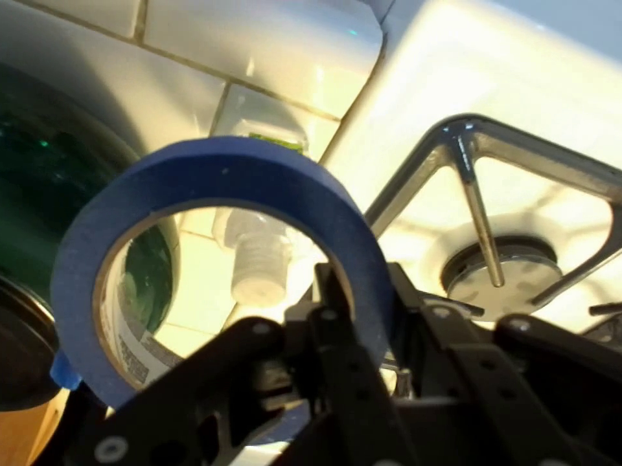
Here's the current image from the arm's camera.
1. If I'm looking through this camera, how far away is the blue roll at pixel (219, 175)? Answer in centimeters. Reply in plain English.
It's about 12 cm away.
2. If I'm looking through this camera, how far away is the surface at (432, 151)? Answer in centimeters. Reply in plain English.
It's about 25 cm away.
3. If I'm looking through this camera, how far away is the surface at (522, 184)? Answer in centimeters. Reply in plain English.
It's about 30 cm away.
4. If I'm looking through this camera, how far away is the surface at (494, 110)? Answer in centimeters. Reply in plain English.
It's about 24 cm away.
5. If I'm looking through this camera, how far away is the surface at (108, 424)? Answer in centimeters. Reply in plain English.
It's about 9 cm away.
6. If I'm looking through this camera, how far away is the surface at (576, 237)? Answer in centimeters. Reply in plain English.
It's about 34 cm away.
